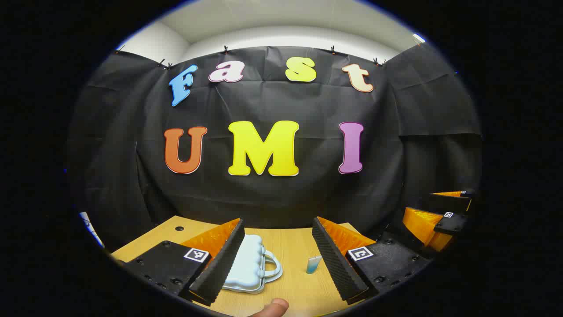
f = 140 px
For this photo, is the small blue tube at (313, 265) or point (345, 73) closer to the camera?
the small blue tube at (313, 265)

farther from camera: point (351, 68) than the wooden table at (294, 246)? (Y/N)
Y

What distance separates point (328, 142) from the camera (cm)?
63.4 cm

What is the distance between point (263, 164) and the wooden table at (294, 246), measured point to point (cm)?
44.5 cm

